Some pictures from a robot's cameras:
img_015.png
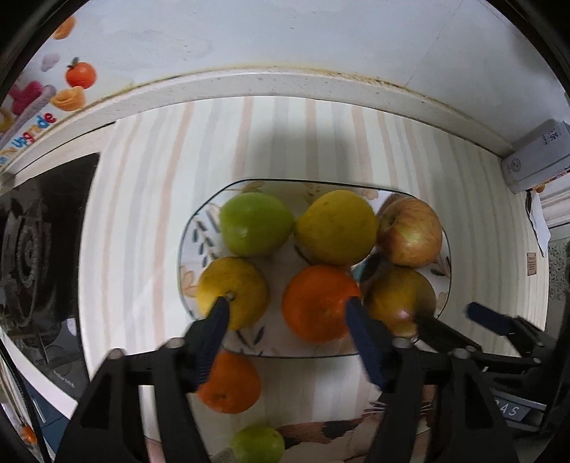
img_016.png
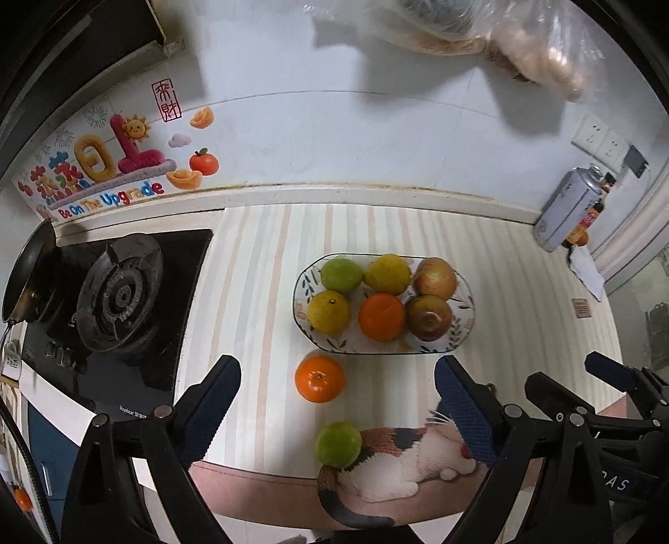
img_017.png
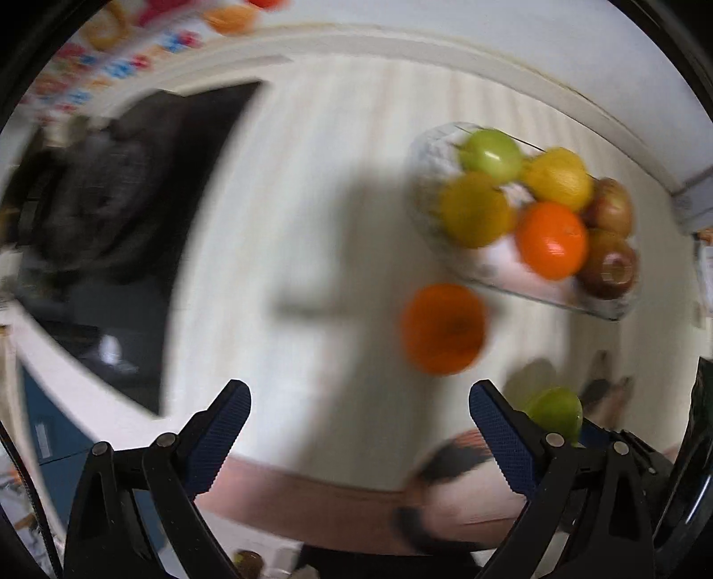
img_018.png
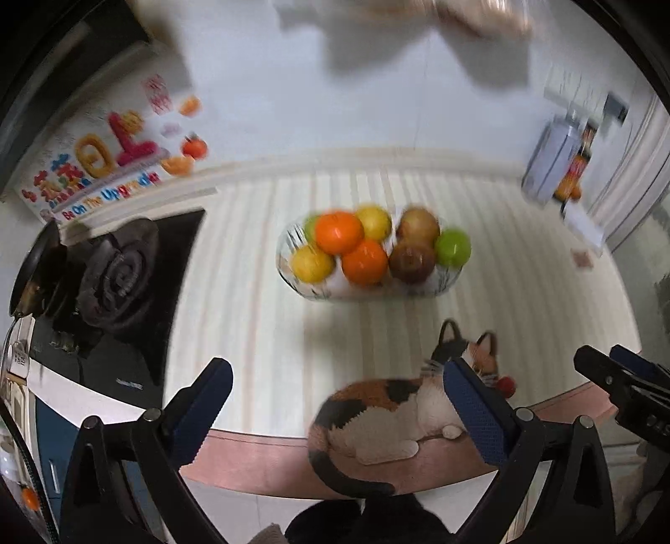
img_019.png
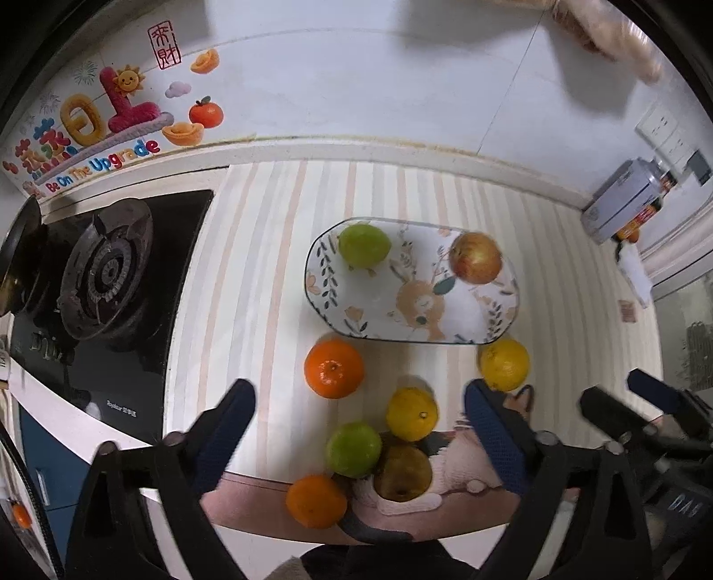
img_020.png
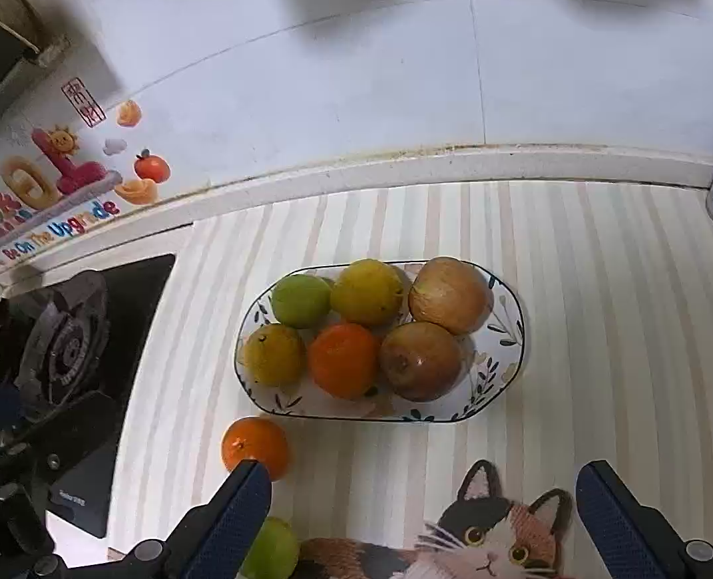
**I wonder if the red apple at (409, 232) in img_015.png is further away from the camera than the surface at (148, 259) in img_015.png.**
no

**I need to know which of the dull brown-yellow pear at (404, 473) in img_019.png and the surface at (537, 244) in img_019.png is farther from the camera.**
surface at (537, 244) in img_019.png

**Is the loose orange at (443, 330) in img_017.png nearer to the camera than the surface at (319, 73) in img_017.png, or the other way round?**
loose orange at (443, 330) in img_017.png

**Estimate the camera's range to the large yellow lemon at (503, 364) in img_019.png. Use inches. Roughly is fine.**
10

